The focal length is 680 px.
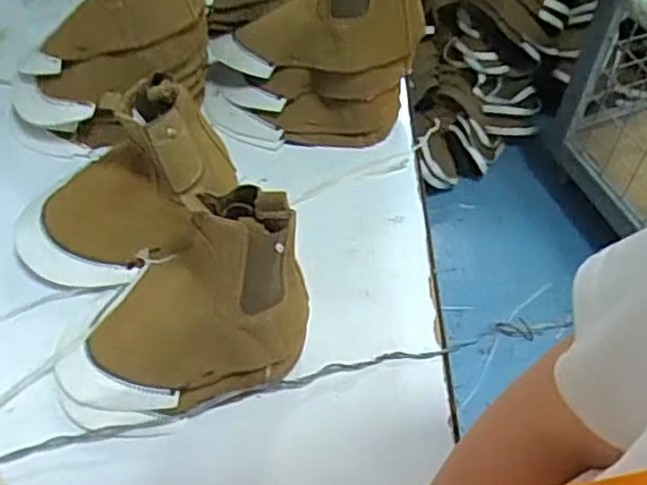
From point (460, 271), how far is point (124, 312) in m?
1.197

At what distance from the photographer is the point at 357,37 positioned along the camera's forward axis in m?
0.744

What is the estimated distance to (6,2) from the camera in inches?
42.93

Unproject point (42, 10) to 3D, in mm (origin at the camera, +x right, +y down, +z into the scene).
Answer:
(-439, -362, 1071)

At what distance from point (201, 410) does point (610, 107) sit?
156.7 cm

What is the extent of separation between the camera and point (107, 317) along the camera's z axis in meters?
0.675

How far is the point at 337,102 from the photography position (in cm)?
84.1

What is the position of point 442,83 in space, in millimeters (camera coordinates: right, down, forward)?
(347, -464, 1981)

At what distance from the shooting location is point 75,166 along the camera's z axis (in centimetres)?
85.5

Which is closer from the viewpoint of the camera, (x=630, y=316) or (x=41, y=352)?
(x=630, y=316)

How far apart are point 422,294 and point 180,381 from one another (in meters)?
0.268

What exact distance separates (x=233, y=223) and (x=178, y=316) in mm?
128

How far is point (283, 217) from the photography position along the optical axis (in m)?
0.602

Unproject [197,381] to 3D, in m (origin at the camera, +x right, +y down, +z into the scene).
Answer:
(-0.118, 0.130, 0.640)

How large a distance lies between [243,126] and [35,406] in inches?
16.51

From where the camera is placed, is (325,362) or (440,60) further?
(440,60)

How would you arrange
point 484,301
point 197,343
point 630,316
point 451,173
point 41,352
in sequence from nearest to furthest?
point 630,316
point 197,343
point 41,352
point 484,301
point 451,173

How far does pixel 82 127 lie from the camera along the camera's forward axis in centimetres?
84.7

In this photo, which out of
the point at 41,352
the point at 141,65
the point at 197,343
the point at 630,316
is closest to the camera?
the point at 630,316

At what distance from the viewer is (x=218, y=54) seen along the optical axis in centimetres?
89.5

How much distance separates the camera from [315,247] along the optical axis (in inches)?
30.12

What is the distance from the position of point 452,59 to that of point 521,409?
67.06 inches

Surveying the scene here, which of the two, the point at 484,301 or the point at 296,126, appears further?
the point at 484,301
